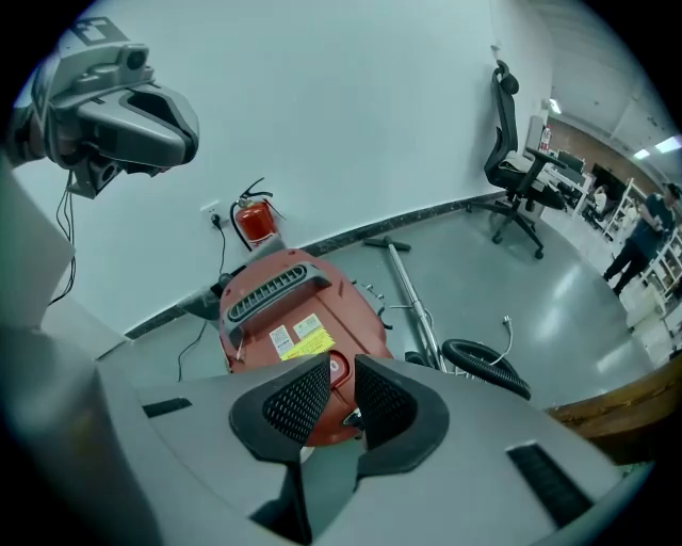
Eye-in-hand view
**Question:** Nearer to camera: the surface at (278, 256), or the surface at (402, 326)?
**Answer:** surface at (278, 256)

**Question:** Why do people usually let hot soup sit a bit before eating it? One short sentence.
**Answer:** So it cools down enough not to burn their mouth.

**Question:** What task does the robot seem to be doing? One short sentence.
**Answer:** It seems to be reaching toward the red vacuum-like machine on the floor, maybe to operate or handle it.

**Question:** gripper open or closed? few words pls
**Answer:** Open, at least partly

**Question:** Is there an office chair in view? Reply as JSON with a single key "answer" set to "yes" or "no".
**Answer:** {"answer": "yes"}

**Question:** The surface at (315, 310) vs the spot at (335, 370): how much deeper into the scene is the first? In cm, please. A rough figure will do. Just the number.
**Answer:** 4

**Question:** What's the depth of the surface at (259, 219) in this frame? In cm, please. A rough figure will do. Just the number.
**Answer:** 51

**Question:** Distance from the surface at (259, 270) to the spot at (335, 370)? In cm, please. A rough figure will do. Just the number.
**Answer:** 18

